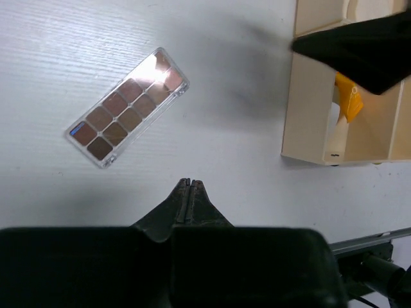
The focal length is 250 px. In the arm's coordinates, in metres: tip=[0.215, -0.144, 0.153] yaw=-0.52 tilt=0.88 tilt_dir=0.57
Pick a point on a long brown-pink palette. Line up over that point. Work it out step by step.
Long brown-pink palette: at (129, 115)
Going straight down, the gripper lands at: (132, 156)
Gap right in the image ≈ -0.003 m
Gap up in the image ≈ 0.044 m
Image right, in the arm's axes = (cos(yaw), sin(yaw)) = (cos(-0.52), sin(-0.52)) = (0.868, -0.497)
Image up, in the arm's axes = (-sin(yaw), cos(yaw)) = (0.497, 0.868)
Move = gap right · image right + gap up · image up = -0.003 · (0.868, -0.497) + 0.044 · (0.497, 0.868) = (0.019, 0.040) m
New position = tip + move = (0.215, -0.144) + (0.019, 0.040) = (0.234, -0.104) m
Distance to move = √(0.019² + 0.040²) = 0.044 m
Lined up already (within 0.02 m)? 0.044 ≥ 0.02, so no
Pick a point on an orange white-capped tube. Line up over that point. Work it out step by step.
Orange white-capped tube: at (348, 103)
Going straight down, the gripper lands at: (132, 156)
Gap right in the image ≈ 0.308 m
Gap up in the image ≈ 0.066 m
Image right, in the arm's axes = (cos(yaw), sin(yaw)) = (cos(-0.52), sin(-0.52)) = (0.868, -0.497)
Image up, in the arm's axes = (-sin(yaw), cos(yaw)) = (0.497, 0.868)
Move = gap right · image right + gap up · image up = 0.308 · (0.868, -0.497) + 0.066 · (0.497, 0.868) = (0.300, -0.096) m
New position = tip + move = (0.215, -0.144) + (0.300, -0.096) = (0.515, -0.240) m
Distance to move = √(0.300² + (-0.096)²) = 0.315 m
Lined up already (within 0.02 m)? 0.315 ≥ 0.02, so no
